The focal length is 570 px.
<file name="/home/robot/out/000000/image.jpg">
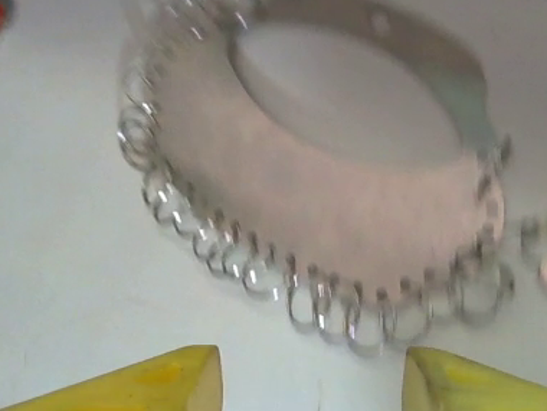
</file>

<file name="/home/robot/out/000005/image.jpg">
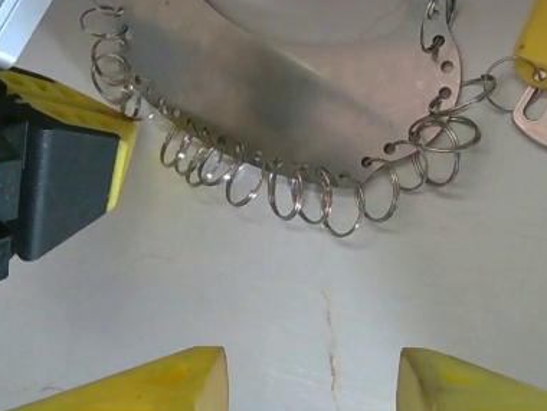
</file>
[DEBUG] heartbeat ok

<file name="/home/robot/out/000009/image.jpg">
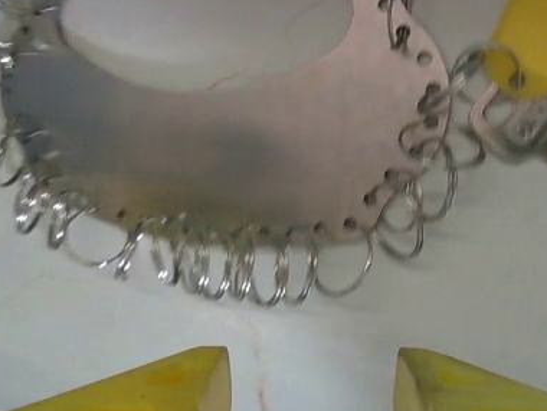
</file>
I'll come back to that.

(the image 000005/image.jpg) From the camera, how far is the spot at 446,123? The spot at 446,123 is at a depth of 0.191 m.
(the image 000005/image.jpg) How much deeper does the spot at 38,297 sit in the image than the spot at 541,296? The difference in camera distance, the spot at 38,297 minus the spot at 541,296, is 0.133 m.
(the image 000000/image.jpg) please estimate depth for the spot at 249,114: The spot at 249,114 has a depth from the camera of 0.254 m.
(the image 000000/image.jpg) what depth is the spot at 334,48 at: Seen from the camera, the spot at 334,48 lies at a depth of 0.244 m.
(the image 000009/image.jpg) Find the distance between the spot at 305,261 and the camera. The depth at the spot at 305,261 is 0.181 m.
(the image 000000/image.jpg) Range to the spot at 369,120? The spot at 369,120 is at a depth of 0.232 m.
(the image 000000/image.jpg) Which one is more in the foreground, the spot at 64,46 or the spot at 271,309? Looking at the spot at 64,46 and the spot at 271,309, the camera sits closer to the spot at 271,309.
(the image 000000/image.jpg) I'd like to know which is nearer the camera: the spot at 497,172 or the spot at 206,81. From the camera's viewpoint, the closer of the spot at 497,172 and the spot at 206,81 is the spot at 497,172.
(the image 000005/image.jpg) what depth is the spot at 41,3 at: The z-distance from the camera to the spot at 41,3 is 0.176 m.
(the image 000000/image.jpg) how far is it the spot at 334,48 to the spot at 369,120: The actual distance between the spot at 334,48 and the spot at 369,120 is close to 0.038 m.
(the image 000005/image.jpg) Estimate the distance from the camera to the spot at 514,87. The photo places the spot at 514,87 at a depth of 0.179 m.
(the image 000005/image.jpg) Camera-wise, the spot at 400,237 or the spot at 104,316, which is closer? Comparing how far the spot at 400,237 and the spot at 104,316 are from the camera, the nearer is the spot at 400,237.
